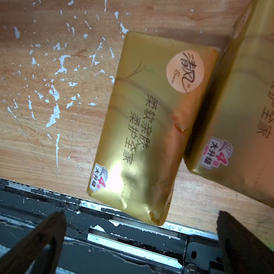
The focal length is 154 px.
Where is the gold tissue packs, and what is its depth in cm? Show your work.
Location: (149, 128)
Edge pixels: (107, 111), (188, 137)
Size in pixels = sqrt((188 - 107)^2 + (137 - 111)^2) = 85 px
Real size ≈ 7.8 cm
Depth = focal length * real size / size in pixels = 154 * 7.8 / 85 = 14.1 cm
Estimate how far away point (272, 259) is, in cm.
6.2
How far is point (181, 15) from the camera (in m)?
0.193
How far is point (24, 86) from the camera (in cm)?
24.8
